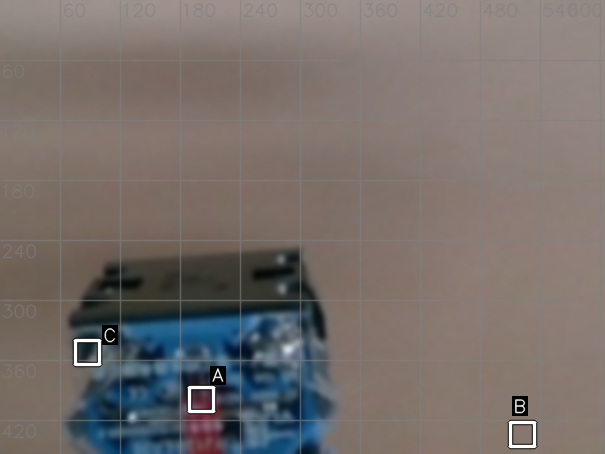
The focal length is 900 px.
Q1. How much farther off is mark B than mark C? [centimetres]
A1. 35 centimetres.

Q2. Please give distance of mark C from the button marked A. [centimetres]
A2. 2 centimetres.

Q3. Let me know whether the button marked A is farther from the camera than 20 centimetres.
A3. No.

